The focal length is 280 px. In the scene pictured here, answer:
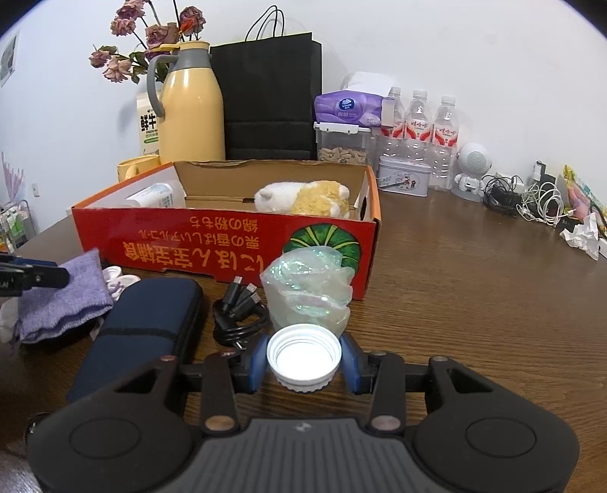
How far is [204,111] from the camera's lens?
43.7 centimetres

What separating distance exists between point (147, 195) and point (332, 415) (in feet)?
0.933

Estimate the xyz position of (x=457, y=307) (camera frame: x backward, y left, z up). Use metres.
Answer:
(-0.224, -0.136, -0.030)

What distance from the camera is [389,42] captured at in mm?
457

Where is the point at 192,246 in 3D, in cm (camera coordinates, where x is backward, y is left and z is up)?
(-22.6, 9.5, 2.3)

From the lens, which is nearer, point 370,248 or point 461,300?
point 370,248

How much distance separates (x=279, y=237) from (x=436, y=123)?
0.524 meters

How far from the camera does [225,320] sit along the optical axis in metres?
0.185

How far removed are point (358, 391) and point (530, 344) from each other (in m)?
0.196

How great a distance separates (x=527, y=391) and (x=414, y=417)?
100mm

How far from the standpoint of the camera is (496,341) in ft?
0.611

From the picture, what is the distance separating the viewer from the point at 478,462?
37mm

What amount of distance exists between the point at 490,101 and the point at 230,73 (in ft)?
1.979

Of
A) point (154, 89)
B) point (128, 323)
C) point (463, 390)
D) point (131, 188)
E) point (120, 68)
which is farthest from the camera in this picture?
point (120, 68)

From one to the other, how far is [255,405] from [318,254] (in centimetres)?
9.8

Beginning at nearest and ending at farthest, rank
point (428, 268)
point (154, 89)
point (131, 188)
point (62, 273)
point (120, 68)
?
point (62, 273) < point (428, 268) < point (131, 188) < point (154, 89) < point (120, 68)

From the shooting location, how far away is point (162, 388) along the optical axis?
6.7 cm

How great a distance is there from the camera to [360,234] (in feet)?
0.639

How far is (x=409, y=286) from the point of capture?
24.9 cm

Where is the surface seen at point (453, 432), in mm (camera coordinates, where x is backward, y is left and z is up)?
(-48, -32, -35)

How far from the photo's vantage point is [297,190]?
328mm

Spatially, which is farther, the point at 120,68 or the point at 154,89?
the point at 120,68

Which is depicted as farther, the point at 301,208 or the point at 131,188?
the point at 131,188
